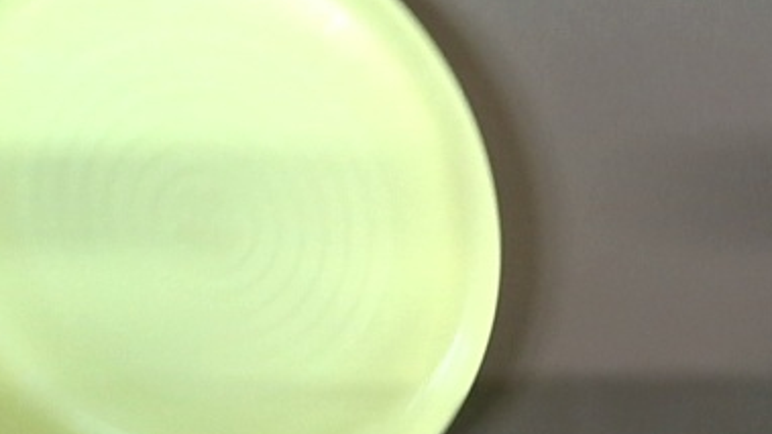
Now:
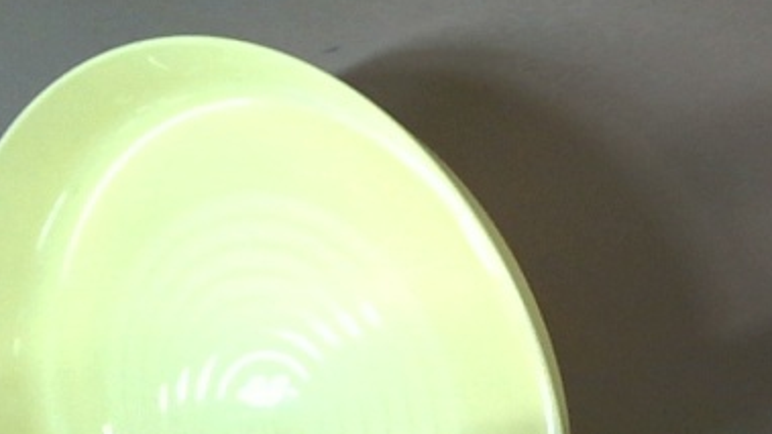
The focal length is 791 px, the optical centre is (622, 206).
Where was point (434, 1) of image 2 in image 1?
out of view
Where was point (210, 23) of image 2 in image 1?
out of view
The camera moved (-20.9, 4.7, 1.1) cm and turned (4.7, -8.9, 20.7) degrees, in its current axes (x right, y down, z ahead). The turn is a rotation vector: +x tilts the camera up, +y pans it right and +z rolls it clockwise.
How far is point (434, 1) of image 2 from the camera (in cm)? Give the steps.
Match in image 1: out of view, so can't triangulate
Estimated depth ≈ 24.6 cm
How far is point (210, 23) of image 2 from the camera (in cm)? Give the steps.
Match in image 1: out of view, so can't triangulate
Estimated depth ≈ 25.7 cm
